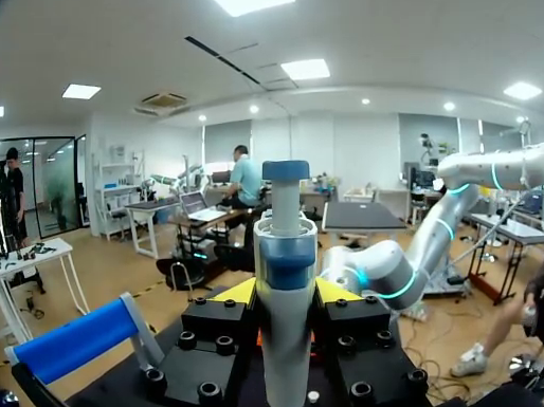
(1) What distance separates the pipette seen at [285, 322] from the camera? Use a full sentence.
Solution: The pipette seen at [285, 322] has a depth from the camera of 0.09m.
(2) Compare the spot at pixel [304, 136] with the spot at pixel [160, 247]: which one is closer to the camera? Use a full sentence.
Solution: In the depth comparison of the spot at pixel [304, 136] and the spot at pixel [160, 247], the closer one is the spot at pixel [160, 247].
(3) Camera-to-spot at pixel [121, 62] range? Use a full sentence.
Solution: The z-distance from the camera to the spot at pixel [121, 62] is 1.89m.
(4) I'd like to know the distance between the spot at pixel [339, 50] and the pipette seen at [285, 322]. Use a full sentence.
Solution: Between the spot at pixel [339, 50] and the pipette seen at [285, 322], the distance is 2.88m.
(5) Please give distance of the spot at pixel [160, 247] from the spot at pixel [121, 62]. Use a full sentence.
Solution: From the spot at pixel [160, 247] to the spot at pixel [121, 62] it is 2.82m.
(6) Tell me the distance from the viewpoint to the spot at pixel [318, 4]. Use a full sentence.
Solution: By my estimate, the spot at pixel [318, 4] is 1.32m from the camera.
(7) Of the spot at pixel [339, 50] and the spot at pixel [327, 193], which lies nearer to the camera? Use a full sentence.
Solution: Depth-wise, of the spot at pixel [339, 50] and the spot at pixel [327, 193], the nearer is the spot at pixel [339, 50].
